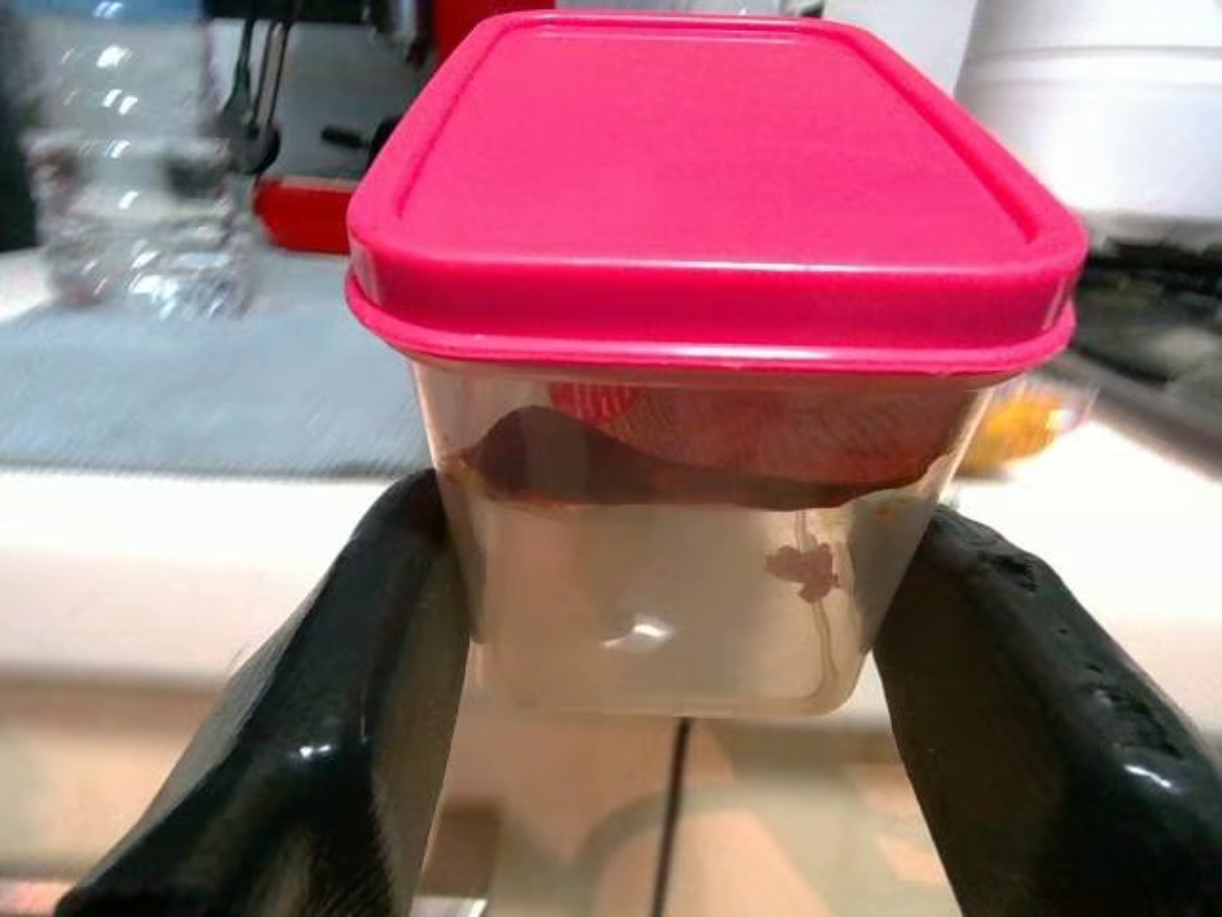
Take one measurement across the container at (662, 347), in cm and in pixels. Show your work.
Physical span ≈ 6.2 cm
Endpoints: (372, 169), (928, 512)
Apparent span = sqrt((928 - 372)^2 + (512 - 169)^2) = 653 px
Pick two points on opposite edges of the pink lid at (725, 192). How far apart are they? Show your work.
Physical span ≈ 6.3 cm
Endpoints: (360, 185), (1053, 200)
Apparent span = sqrt((1053 - 360)^2 + (200 - 185)^2) = 693 px
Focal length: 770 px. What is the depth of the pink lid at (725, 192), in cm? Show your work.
Depth = focal length * physical span / apparent span = 770 * 6.3 / 693 = 7.0 cm
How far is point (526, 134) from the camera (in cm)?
8.4
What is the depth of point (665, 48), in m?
0.112
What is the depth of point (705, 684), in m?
0.102
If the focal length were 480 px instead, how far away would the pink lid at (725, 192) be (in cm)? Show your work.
Depth = focal length * physical span / apparent span = 480 * 6.3 / 693 = 4.4 cm
